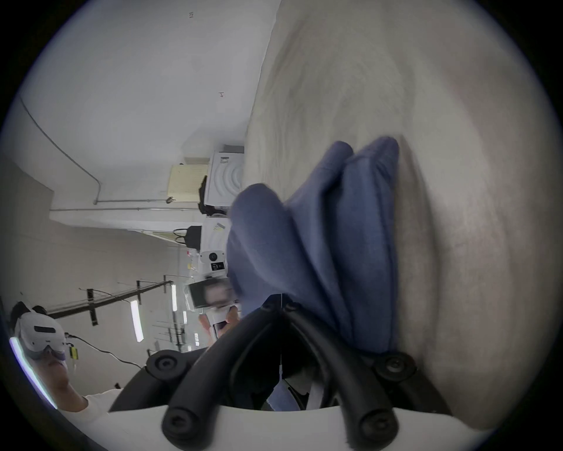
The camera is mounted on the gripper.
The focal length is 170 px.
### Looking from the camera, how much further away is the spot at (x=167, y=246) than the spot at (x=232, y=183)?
roughly 1.94 m

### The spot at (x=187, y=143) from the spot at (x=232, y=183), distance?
roughly 0.81 m

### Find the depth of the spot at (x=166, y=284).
roughly 3.10 m

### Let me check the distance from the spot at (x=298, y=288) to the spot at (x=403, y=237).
roughly 0.07 m

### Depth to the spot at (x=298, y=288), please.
roughly 0.09 m

